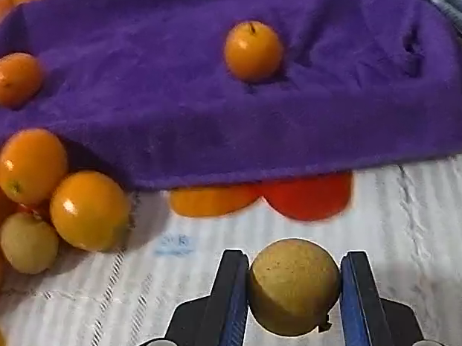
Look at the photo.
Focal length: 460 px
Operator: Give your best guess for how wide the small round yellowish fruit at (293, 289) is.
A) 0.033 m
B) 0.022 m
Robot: B
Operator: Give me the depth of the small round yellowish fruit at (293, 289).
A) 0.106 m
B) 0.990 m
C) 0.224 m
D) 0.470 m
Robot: A
